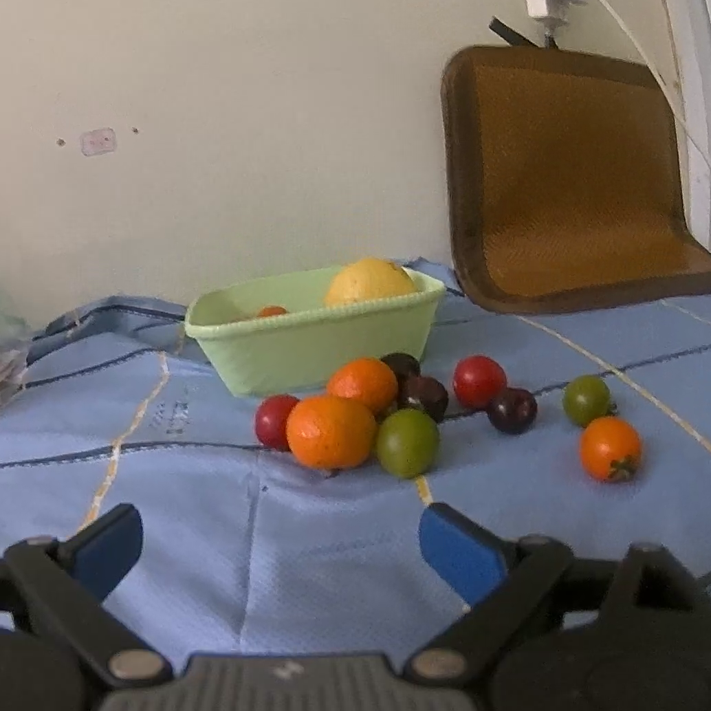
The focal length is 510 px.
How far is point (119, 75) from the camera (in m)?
0.407
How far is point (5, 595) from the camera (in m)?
0.080
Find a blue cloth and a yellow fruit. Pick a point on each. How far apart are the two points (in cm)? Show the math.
Blue cloth: at (265, 554), depth ≈ 19.2 cm
Yellow fruit: at (372, 278), depth ≈ 33.6 cm
Gap in the image plane ≈ 15.4 cm
Depth gap = 33.6 − 19.2 = 14.4 cm
Distance = √(gap in the image plane² + depth gap²) = √(15.4² + 14.4²) = 21.1 cm
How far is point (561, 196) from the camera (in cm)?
48.0
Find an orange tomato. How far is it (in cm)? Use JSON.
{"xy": [609, 442], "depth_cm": 18.4}
